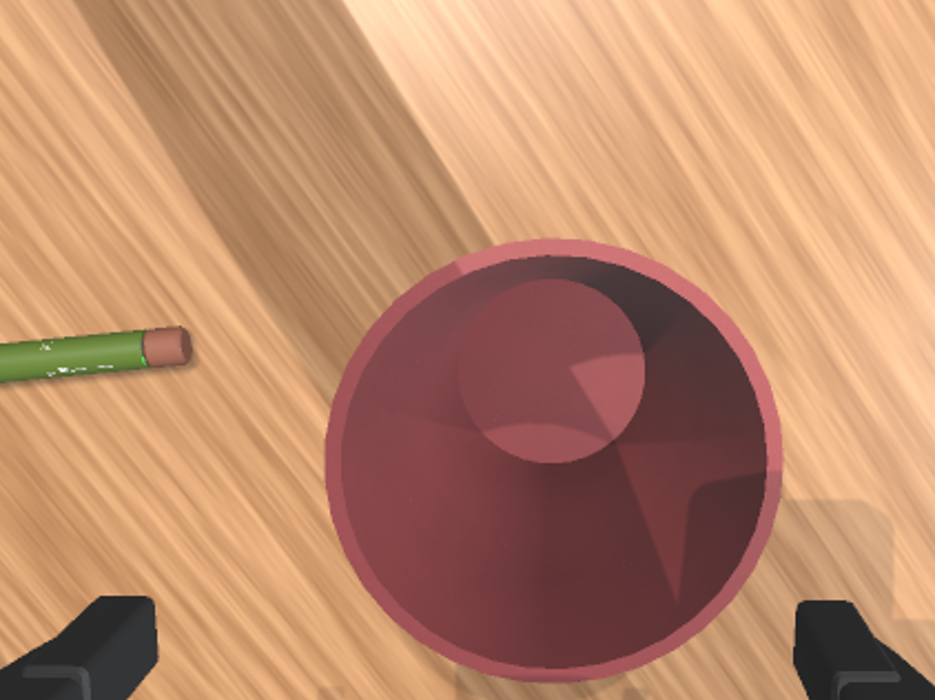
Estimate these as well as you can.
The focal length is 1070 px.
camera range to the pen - 28.9 centimetres
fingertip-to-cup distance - 18.1 centimetres
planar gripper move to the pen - Left by 13.5 centimetres, up by 0.1 centimetres
